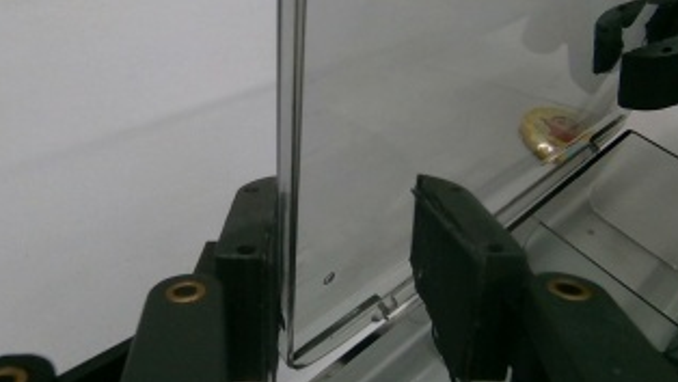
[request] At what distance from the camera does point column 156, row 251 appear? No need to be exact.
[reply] 17 cm
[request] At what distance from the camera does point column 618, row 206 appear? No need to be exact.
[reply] 24 cm
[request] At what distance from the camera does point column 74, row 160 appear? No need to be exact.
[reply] 19 cm
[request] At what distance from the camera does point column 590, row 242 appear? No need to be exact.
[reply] 22 cm
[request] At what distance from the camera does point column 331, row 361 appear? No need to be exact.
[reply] 16 cm
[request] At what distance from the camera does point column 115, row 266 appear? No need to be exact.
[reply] 17 cm
